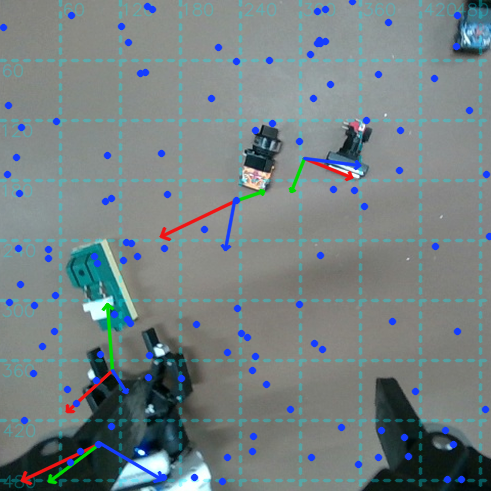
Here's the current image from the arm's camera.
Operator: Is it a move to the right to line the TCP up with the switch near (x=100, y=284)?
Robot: no
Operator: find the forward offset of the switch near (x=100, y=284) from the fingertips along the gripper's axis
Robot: around 35.5 cm
